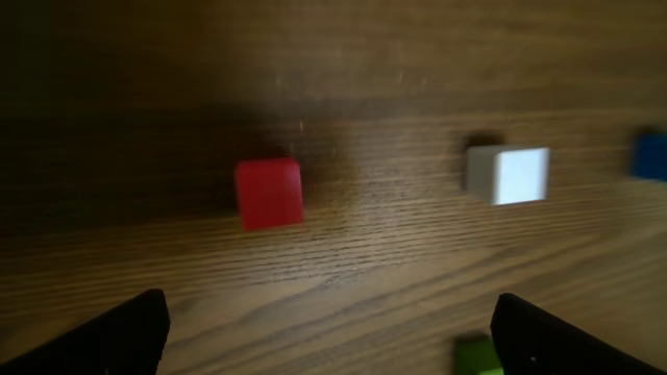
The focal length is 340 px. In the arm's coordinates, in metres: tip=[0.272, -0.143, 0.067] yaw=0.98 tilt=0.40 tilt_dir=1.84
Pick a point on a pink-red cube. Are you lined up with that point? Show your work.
Pink-red cube: at (269, 194)
Going straight down, the gripper lands at: (295, 232)
Gap right in the picture ≈ -0.014 m
Gap up in the picture ≈ 0.026 m
Picture right, in the arm's axes = (cos(yaw), sin(yaw)) = (cos(0.98), sin(0.98)) = (0.557, 0.830)
Picture up, in the arm's axes = (-sin(yaw), cos(yaw)) = (-0.830, 0.557)
Move = gap right × picture right + gap up × picture up = -0.014 × (0.557, 0.830) + 0.026 × (-0.830, 0.557) = (-0.029, 0.003) m
Goal = tip + move = (0.272, -0.143) + (-0.029, 0.003) = (0.243, -0.140) m
Length of the move = √((-0.029)² + 0.003²) = 0.029 m
Lined up (within 0.02 m)? 0.029 ≥ 0.02, so no
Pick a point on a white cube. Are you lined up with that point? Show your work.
White cube: at (508, 174)
Going straight down, the gripper lands at: (295, 232)
Gap right in the picture ≈ 0.100 m
Gap up in the picture ≈ 0.031 m
Picture right, in the arm's axes = (cos(yaw), sin(yaw)) = (cos(0.98), sin(0.98)) = (0.557, 0.830)
Picture up, in the arm's axes = (-sin(yaw), cos(yaw)) = (-0.830, 0.557)
Move = gap right × picture right + gap up × picture up = 0.100 × (0.557, 0.830) + 0.031 × (-0.830, 0.557) = (0.030, 0.100) m
Goal = tip + move = (0.272, -0.143) + (0.030, 0.100) = (0.302, -0.043) m
Length of the move = √(0.030² + 0.100²) = 0.104 m
Lined up (within 0.02 m)? 0.104 ≥ 0.02, so no
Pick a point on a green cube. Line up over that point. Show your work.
Green cube: at (477, 356)
Going straight down, the gripper lands at: (295, 232)
Gap right in the picture ≈ 0.106 m
Gap up in the picture ≈ -0.082 m
Picture right, in the arm's axes = (cos(yaw), sin(yaw)) = (cos(0.98), sin(0.98)) = (0.557, 0.830)
Picture up, in the arm's axes = (-sin(yaw), cos(yaw)) = (-0.830, 0.557)
Move = gap right × picture right + gap up × picture up = 0.106 × (0.557, 0.830) + (-0.082) × (-0.830, 0.557) = (0.127, 0.042) m
Goal = tip + move = (0.272, -0.143) + (0.127, 0.042) = (0.399, -0.101) m
Length of the move = √(0.127² + 0.042²) = 0.134 m
Already lined up (within 0.02 m)? 0.134 ≥ 0.02, so no
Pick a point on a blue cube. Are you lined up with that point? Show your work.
Blue cube: at (651, 155)
Going straight down, the gripper lands at: (295, 232)
Gap right in the picture ≈ 0.211 m
Gap up in the picture ≈ 0.037 m
Picture right, in the arm's axes = (cos(yaw), sin(yaw)) = (cos(0.98), sin(0.98)) = (0.557, 0.830)
Picture up, in the arm's axes = (-sin(yaw), cos(yaw)) = (-0.830, 0.557)
Move = gap right × picture right + gap up × picture up = 0.211 × (0.557, 0.830) + 0.037 × (-0.830, 0.557) = (0.087, 0.196) m
Goal = tip + move = (0.272, -0.143) + (0.087, 0.196) = (0.359, 0.053) m
Length of the move = √(0.087² + 0.196²) = 0.214 m
Lined up (within 0.02 m)? 0.214 ≥ 0.02, so no
